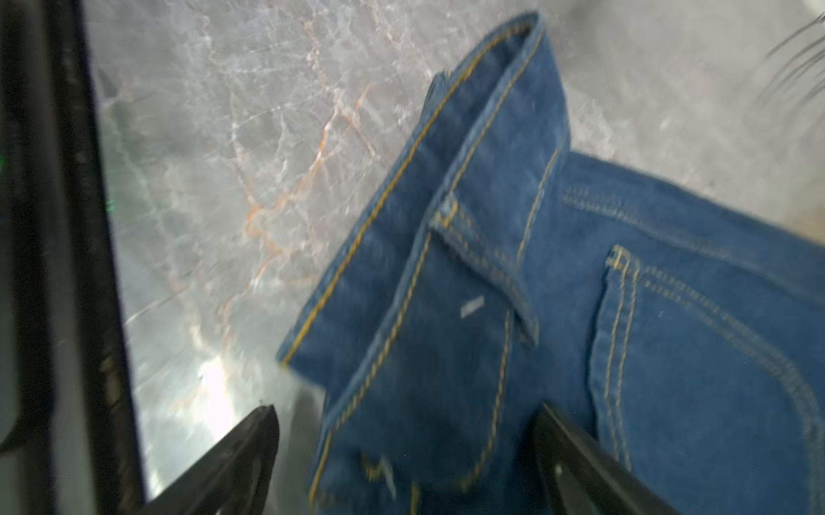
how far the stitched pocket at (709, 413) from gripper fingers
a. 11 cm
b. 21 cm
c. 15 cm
c. 15 cm
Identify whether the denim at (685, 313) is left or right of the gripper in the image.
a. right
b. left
a. right
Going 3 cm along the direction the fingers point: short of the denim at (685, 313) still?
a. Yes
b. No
a. Yes
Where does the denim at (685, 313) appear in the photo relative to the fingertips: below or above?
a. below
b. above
b. above
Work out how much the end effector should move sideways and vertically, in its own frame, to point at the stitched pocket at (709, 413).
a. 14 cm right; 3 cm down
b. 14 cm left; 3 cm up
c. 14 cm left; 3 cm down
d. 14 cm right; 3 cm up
a. 14 cm right; 3 cm down
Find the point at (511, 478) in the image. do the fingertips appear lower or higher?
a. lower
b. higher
b. higher
